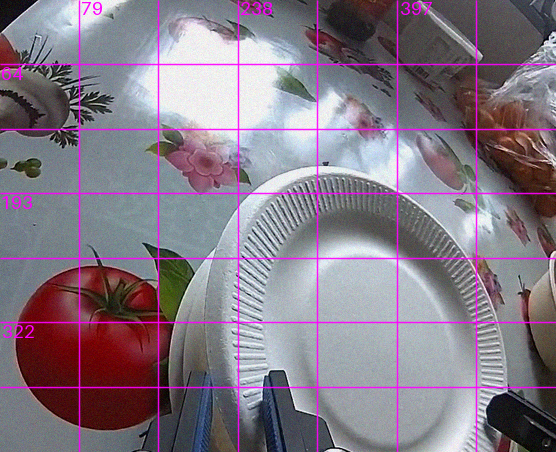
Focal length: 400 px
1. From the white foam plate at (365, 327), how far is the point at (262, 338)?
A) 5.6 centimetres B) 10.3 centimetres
A
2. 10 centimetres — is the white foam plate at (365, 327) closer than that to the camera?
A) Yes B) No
B
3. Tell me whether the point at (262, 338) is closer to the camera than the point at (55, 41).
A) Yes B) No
A
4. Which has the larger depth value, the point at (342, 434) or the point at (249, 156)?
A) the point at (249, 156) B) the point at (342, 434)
A
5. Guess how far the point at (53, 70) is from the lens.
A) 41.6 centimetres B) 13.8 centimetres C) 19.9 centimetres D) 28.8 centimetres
C
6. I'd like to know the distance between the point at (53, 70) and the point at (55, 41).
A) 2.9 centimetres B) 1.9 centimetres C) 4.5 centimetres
A
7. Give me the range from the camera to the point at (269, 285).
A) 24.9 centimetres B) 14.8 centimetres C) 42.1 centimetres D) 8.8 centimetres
B
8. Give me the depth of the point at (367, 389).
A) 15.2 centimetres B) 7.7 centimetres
A
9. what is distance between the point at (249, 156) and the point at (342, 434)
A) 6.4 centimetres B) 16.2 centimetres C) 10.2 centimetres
B
